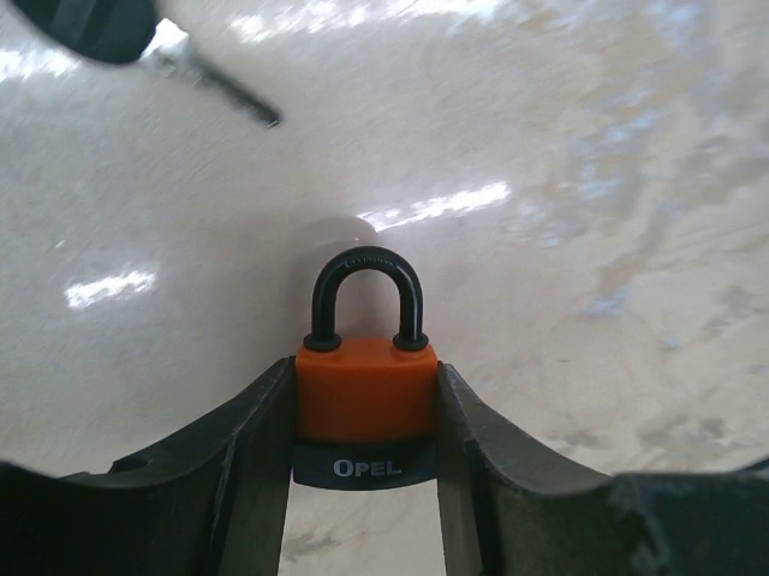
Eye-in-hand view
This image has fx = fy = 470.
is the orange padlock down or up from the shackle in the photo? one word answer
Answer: down
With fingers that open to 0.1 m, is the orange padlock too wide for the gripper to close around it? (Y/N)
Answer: N
